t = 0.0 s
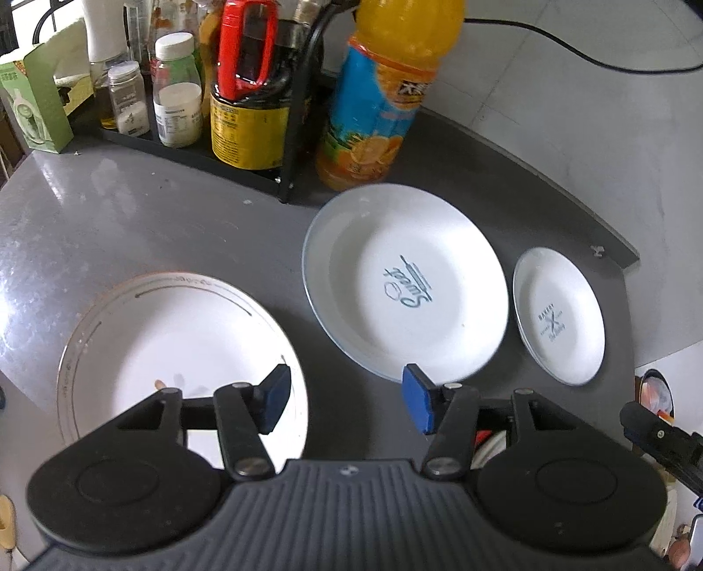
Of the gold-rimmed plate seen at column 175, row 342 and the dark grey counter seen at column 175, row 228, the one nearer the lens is the gold-rimmed plate.
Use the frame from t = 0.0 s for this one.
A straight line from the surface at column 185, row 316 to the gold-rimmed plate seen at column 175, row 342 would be 0.023 meters long.
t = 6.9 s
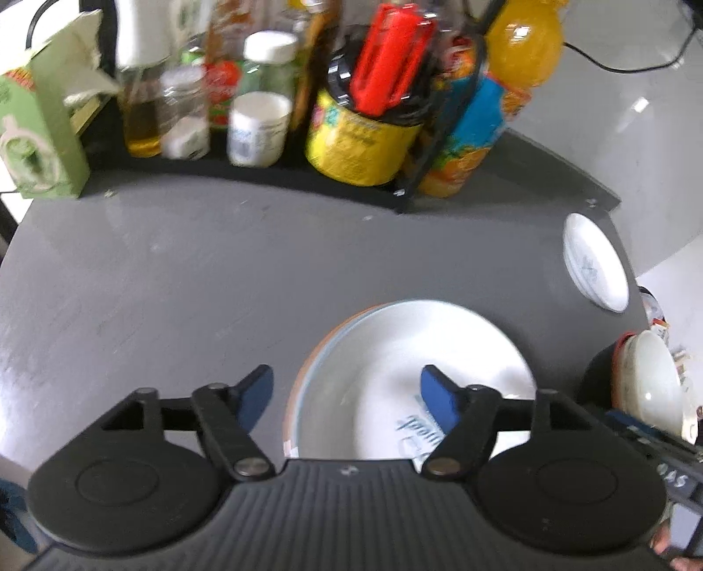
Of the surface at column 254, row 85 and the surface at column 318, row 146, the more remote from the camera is the surface at column 318, row 146.
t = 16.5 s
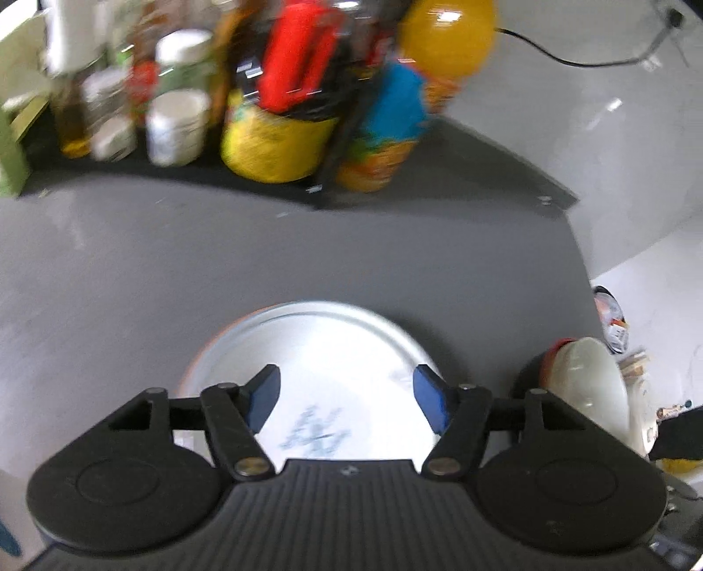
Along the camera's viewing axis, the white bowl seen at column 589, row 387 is 0.314 meters out.
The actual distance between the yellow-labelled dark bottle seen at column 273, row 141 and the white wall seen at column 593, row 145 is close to 0.606 meters.
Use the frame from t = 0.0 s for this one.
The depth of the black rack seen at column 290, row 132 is 0.249 meters.
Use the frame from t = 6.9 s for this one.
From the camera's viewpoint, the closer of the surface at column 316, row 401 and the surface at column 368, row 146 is the surface at column 316, row 401.
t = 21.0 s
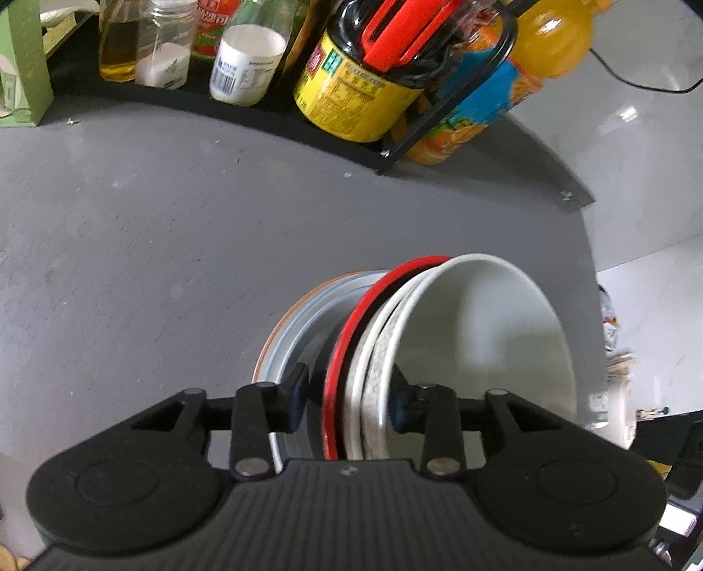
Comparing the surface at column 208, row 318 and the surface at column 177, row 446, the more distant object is the surface at column 208, row 318.
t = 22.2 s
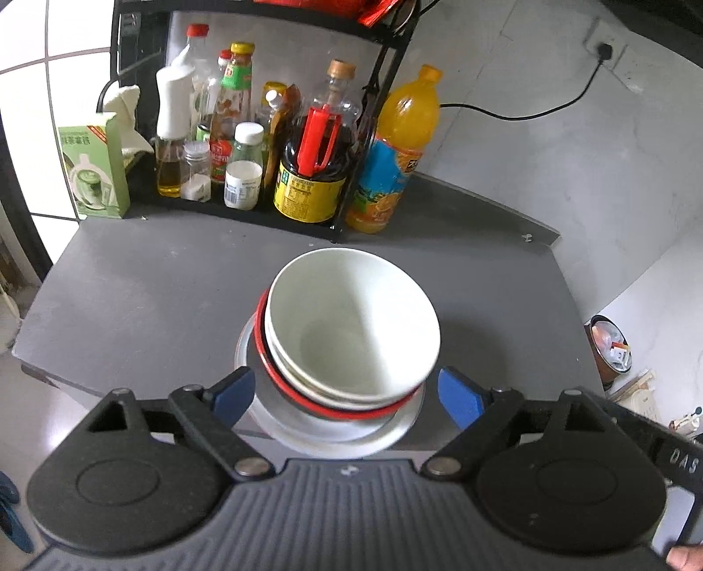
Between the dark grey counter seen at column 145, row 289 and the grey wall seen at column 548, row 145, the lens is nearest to the dark grey counter.
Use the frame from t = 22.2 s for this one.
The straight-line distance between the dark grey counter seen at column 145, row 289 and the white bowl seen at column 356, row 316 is 0.275 meters.
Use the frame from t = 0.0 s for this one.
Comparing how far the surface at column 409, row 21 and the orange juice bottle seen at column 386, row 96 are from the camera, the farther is the orange juice bottle seen at column 386, row 96.
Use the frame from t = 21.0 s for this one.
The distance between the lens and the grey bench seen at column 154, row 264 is 0.202 meters.
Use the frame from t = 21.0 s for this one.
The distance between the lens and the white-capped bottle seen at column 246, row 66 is 0.205 meters.
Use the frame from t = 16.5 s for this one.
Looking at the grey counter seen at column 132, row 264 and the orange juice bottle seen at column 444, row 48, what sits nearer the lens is the orange juice bottle.
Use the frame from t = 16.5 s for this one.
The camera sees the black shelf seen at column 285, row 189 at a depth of 0.310 meters.
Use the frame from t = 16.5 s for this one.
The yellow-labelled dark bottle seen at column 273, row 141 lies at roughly 0.253 meters from the camera.
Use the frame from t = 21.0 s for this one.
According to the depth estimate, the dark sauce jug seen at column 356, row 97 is 0.226 meters from the camera.
